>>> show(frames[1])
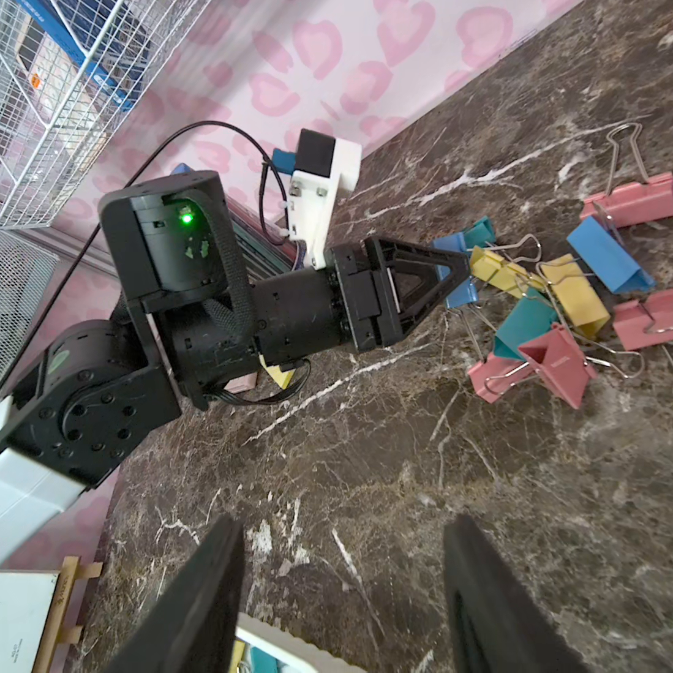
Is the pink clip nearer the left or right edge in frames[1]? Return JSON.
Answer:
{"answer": "right"}
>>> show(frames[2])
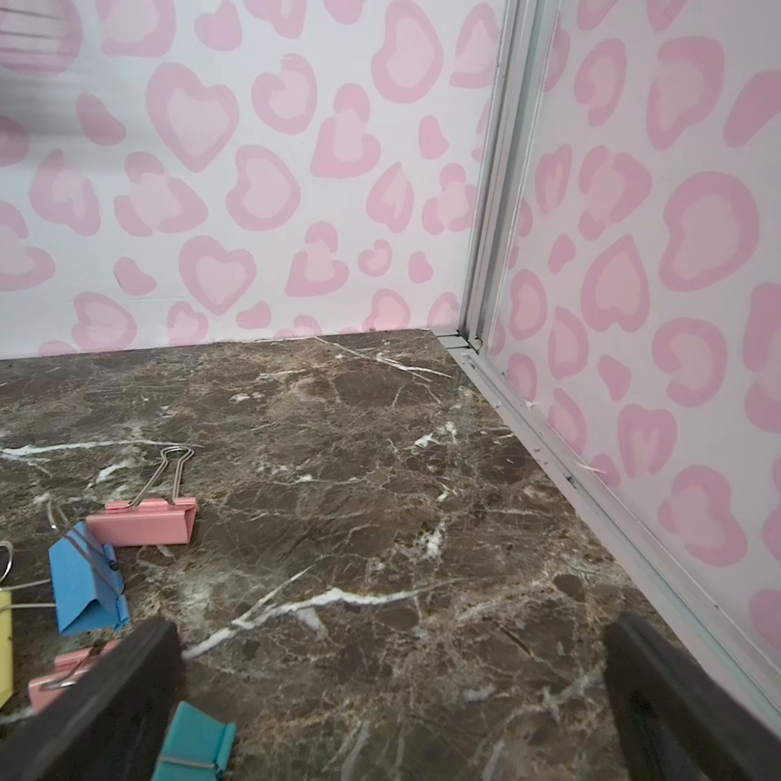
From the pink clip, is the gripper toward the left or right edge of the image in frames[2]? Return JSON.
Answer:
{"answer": "right"}
